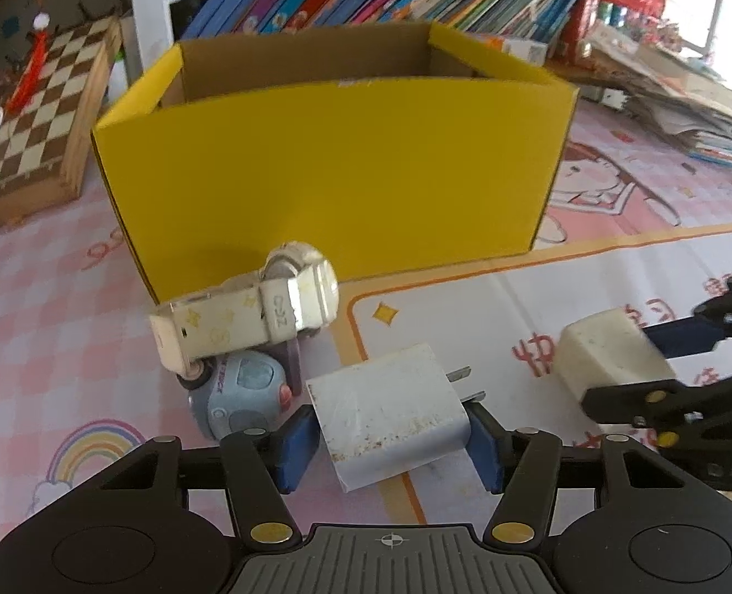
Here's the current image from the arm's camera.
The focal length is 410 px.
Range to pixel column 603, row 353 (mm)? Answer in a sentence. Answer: Seen from the camera, pixel column 603, row 353 lies at a depth of 165 mm.
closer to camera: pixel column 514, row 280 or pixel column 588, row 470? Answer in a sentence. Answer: From the camera's viewpoint, the closer of pixel column 514, row 280 and pixel column 588, row 470 is pixel column 588, row 470.
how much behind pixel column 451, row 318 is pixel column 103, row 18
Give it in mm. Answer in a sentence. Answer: Measured from the camera, pixel column 103, row 18 sits behind pixel column 451, row 318 by 137 mm.
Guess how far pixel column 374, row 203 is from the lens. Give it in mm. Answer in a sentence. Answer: Along the camera's viewing axis, pixel column 374, row 203 is 202 mm out.
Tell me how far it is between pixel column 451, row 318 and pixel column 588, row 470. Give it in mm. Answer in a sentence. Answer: Measured in 3D, the distance from pixel column 451, row 318 to pixel column 588, row 470 is 143 mm.
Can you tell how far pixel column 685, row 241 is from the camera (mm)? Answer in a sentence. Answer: Looking through the camera, pixel column 685, row 241 is about 285 mm away.
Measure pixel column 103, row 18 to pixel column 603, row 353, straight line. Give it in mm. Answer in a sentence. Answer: The real-world distance between pixel column 103, row 18 and pixel column 603, row 353 is approximately 625 mm.
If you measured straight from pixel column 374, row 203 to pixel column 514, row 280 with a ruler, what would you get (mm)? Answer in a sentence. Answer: Pixel column 374, row 203 and pixel column 514, row 280 sit about 102 mm from each other.
